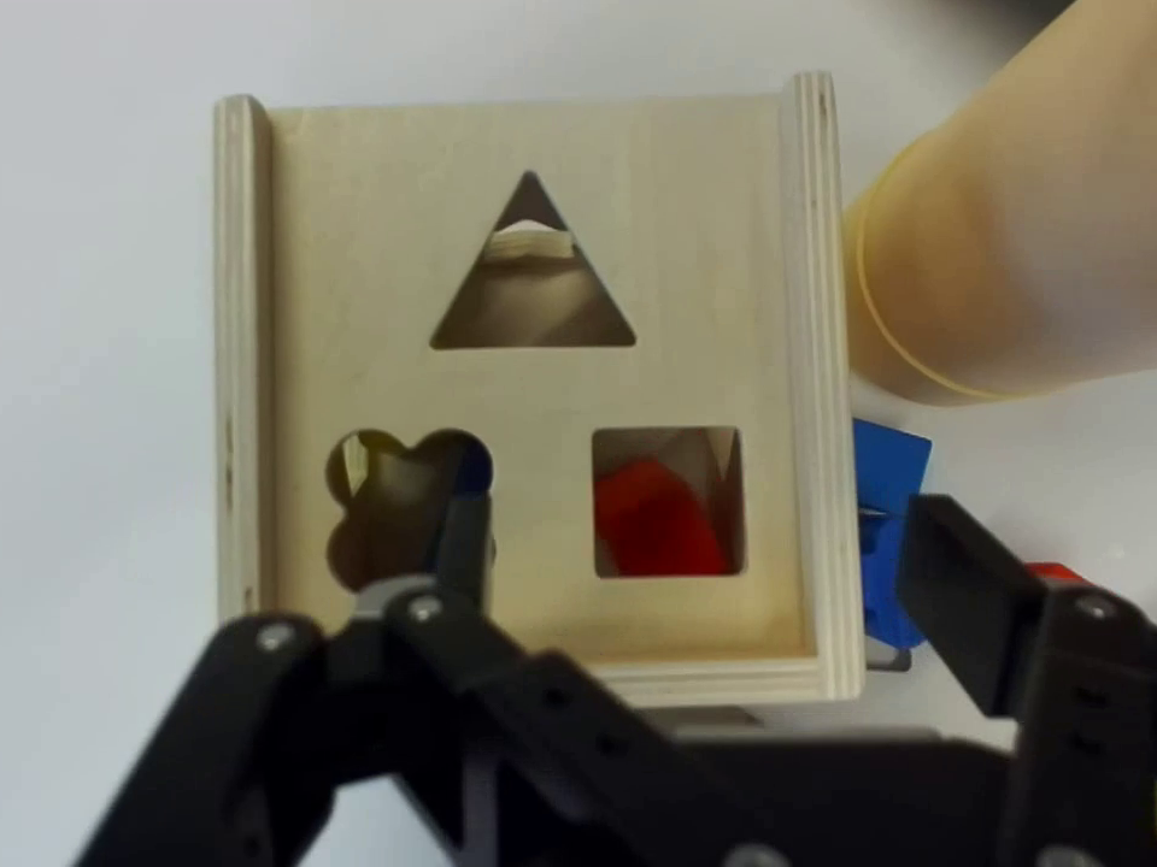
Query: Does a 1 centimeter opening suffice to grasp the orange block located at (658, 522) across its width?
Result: No.
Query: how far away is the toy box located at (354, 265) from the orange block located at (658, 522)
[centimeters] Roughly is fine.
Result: Just about 9 centimeters.
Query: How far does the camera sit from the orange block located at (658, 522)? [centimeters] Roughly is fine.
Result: About 21 centimeters from the camera.
